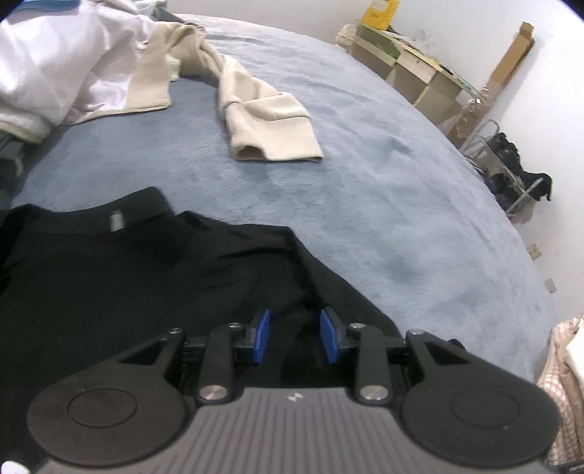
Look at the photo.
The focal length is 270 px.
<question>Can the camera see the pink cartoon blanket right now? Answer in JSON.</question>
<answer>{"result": false}</answer>
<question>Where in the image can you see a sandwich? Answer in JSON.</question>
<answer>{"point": null}</answer>
<question>Where in the image can you see the blue bed? Answer in JSON.</question>
<answer>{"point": [365, 182]}</answer>
<question>Checking: how far is the spot at <248, 90> from my camera right now? Report lengths in inches. Answer in JSON.</question>
<answer>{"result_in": 12.0}</answer>
